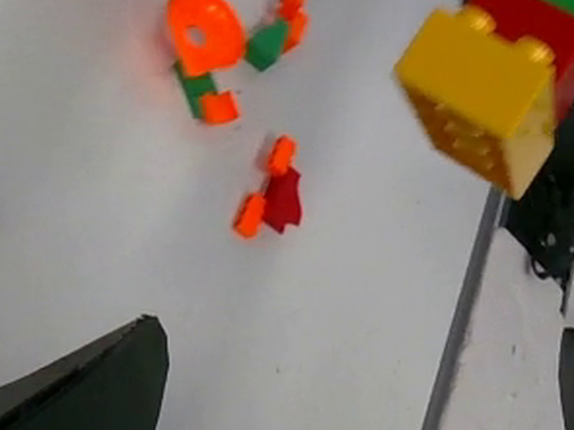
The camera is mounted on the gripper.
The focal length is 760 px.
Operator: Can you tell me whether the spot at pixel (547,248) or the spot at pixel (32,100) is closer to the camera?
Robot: the spot at pixel (32,100)
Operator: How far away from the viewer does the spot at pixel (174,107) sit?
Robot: approx. 41.7 cm
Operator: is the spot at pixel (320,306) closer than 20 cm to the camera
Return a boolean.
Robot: false
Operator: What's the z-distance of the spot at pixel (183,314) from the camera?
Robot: approx. 38.2 cm
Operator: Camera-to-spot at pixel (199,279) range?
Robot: approx. 39.4 cm
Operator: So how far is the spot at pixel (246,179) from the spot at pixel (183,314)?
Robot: approx. 8.9 cm
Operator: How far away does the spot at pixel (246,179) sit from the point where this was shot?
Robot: approx. 43.2 cm
